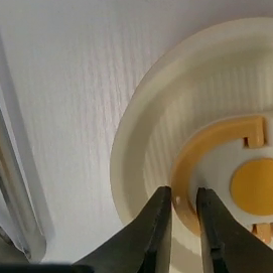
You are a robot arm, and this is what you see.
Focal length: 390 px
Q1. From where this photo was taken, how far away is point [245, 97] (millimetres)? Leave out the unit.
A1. 142

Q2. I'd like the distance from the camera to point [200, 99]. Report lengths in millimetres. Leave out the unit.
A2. 146

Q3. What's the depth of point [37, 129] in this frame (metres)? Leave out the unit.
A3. 0.226

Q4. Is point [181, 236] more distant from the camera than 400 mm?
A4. No.

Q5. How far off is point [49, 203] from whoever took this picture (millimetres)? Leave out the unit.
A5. 241

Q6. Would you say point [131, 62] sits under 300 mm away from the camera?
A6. Yes.

